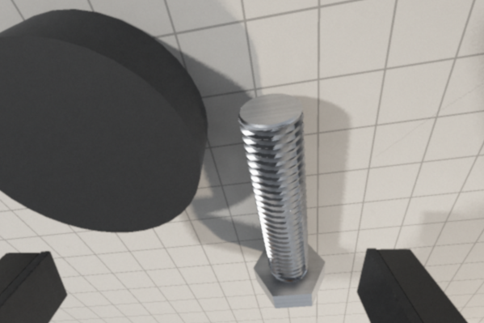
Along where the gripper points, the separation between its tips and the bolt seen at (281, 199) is 10 millimeters.
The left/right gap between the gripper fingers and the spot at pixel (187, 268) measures 19 millimeters to the left.
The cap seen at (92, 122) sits 46 millimeters from the gripper's fingertips.
